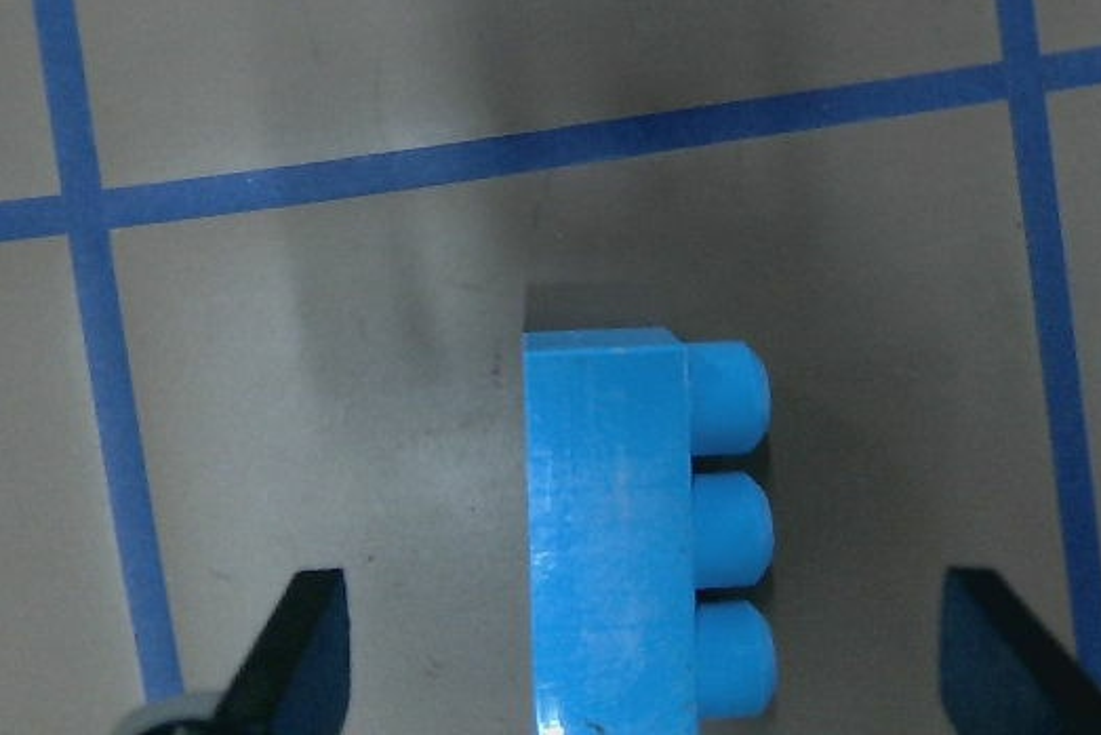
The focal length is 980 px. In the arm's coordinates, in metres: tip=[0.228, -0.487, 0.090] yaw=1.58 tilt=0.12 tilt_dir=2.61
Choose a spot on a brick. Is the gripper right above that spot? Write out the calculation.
Brick: pixel (634, 533)
Spot straight below the gripper: (618, 491)
Offset right in the picture ≈ 0.003 m
Offset up in the picture ≈ -0.010 m
Picture right, in the arm's axes = (cos(yaw), sin(yaw)) = (cos(1.58), sin(1.58)) = (-0.009, 1.000)
Picture up, in the arm's axes = (-sin(yaw), cos(yaw)) = (-1.000, -0.009)
Move = offset right × picture right + offset up × picture up = 0.003 × (-0.009, 1.000) + (-0.010) × (-1.000, -0.009) = (0.010, 0.003) m
Target = tip + move = (0.228, -0.487) + (0.010, 0.003) = (0.238, -0.484) m
Length of the move = √(0.010² + 0.003²) = 0.010 m
Lined up (within 0.02 m)? 0.010 < 0.02, so yes
